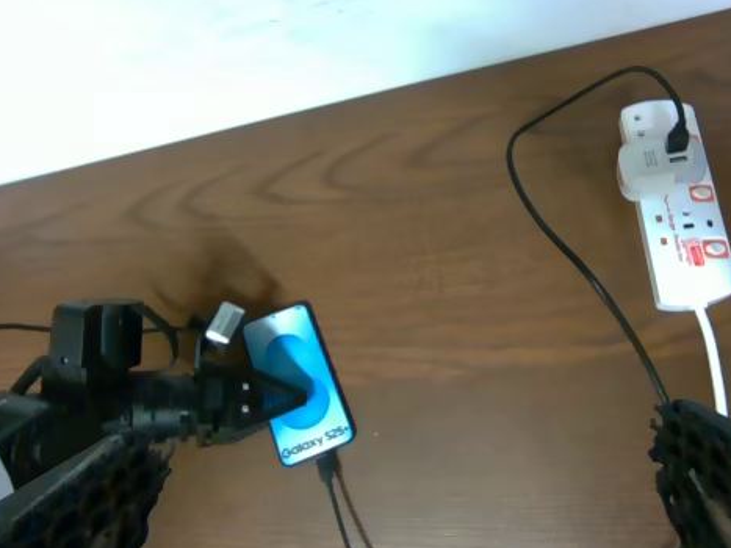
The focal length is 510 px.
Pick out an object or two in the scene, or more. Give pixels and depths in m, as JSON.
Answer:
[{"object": "socket", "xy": [684, 227], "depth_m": 0.437}]

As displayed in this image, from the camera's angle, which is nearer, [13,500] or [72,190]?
[13,500]

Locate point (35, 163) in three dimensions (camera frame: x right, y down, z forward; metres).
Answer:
(-0.486, -0.163, 0.766)

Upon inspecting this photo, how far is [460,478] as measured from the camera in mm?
463

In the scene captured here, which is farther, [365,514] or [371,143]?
[371,143]

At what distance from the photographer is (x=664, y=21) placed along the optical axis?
52.9cm

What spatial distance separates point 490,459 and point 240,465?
0.261 metres

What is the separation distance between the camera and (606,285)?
1.544 ft

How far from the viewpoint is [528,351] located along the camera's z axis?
476mm

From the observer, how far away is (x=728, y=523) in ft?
0.252

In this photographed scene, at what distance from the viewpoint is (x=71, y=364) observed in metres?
0.423

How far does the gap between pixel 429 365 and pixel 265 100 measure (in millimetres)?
388

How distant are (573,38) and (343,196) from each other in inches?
12.33

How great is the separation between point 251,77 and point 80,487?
596 mm

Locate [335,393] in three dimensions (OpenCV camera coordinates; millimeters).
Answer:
(-30, 122, 521)

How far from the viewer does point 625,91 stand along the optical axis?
522 millimetres

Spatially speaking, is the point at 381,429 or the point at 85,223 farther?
the point at 85,223

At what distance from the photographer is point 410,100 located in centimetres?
60.9
